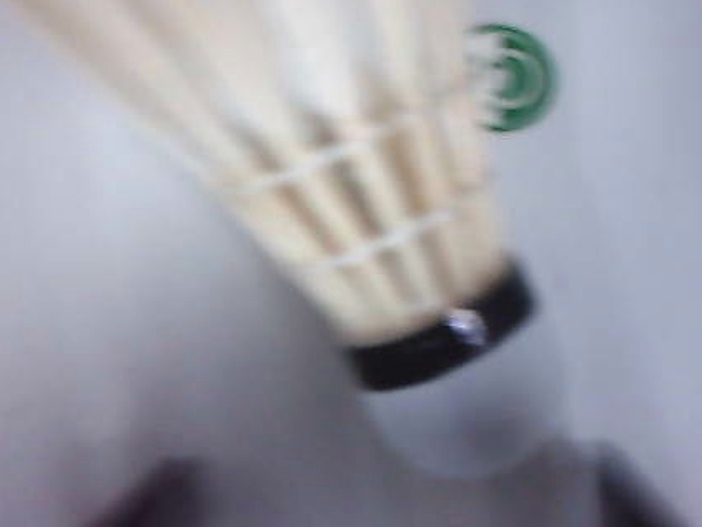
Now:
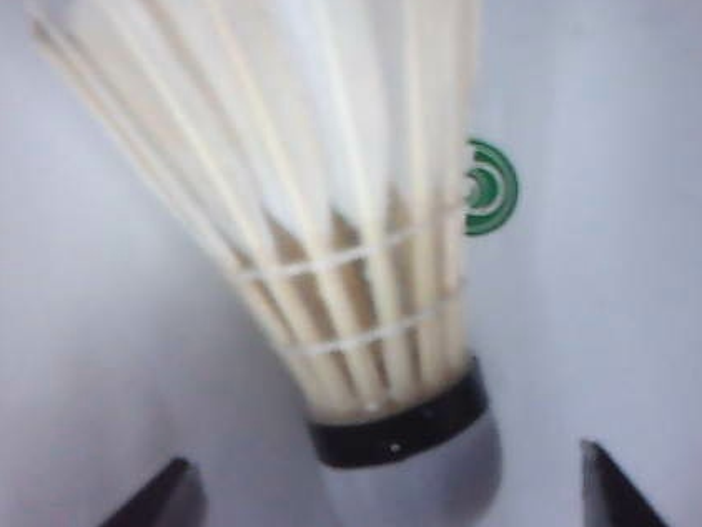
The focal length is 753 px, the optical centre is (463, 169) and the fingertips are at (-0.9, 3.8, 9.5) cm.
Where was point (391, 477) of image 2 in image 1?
[440, 393]
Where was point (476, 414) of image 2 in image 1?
[528, 317]
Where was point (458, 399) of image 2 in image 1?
[502, 303]
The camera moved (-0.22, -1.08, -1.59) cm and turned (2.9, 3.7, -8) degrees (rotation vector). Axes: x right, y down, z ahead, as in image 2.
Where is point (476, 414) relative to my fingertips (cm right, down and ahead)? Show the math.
Same point in image 1: (528, 317)
Lens distortion: small
Corrected for the turn = (528, 317) rotated by (-2.9, -3.7, 8) degrees = (456, 361)
Shift in y = 361 − 414 = -53 px
Pixels from centre = 361 − 169 = 192 px
Depth = (focal length × move down − pixels from centre × move ahead) / shift = (753 × (-1.08) − 192 × (-1.59)) / (-53) = (-813.24 − (-305.28)) / (-53) = -507.96 / (-53) = 9.6 cm
Right of the camera = (x − centre x) × depth / focal length = (476 − 463) × 9.6 / 753 = 0.2 cm
Down from the camera = (y − centre y) × depth / focal length = (414 − 169) × 9.6 / 753 = 3.1 cm
From the fingertips = (right, down, depth) − fingertips = (0.2, 3.1, 9.6) − (-0.9, 3.8, 9.5) = (1.1, -0.7, 0.1) cm
Would the fingertips close on that exact spot? yes
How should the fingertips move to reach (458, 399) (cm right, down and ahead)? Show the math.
Same point in image 1: (502, 303)
Lens distortion: small
Corrected for the turn = (502, 303) rotated by (-2.9, -3.7, 8) degrees = (432, 343)
Shift in y = 343 − 399 = -56 px
Pixels from centre = 343 − 169 = 174 px
Depth = (focal length × move down − pixels from centre × move ahead) / shift = (753 × (-1.08) − 174 × (-1.59)) / (-56) = (-813.24 − (-276.66)) / (-56) = -536.58 / (-56) = 9.6 cm
Right of the camera = (x − centre x) × depth / focal length = (458 − 463) × 9.6 / 753 = -0.1 cm
Down from the camera = (y − centre y) × depth / focal length = (399 − 169) × 9.6 / 753 = 2.9 cm
From the fingertips = (right, down, depth) − fingertips = (-0.1, 2.9, 9.6) − (-0.9, 3.8, 9.5) = (0.8, -0.9, 0.1) cm
Would the fingertips close on that exact spot? maybe
